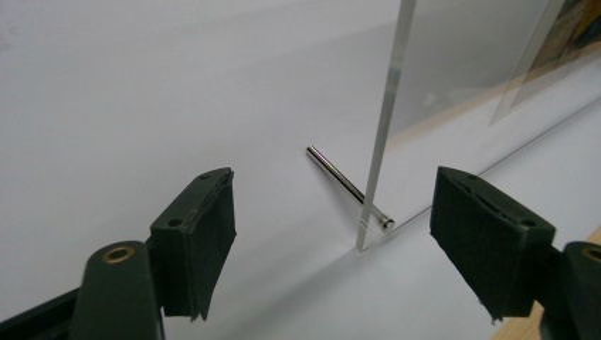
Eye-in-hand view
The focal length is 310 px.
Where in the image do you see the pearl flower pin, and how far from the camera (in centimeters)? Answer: I can't see the pearl flower pin here.
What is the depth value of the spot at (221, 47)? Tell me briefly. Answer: 24.9cm.
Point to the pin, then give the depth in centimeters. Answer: (347, 186), 17.5cm
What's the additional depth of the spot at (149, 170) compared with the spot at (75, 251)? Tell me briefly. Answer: By about 3.0cm.
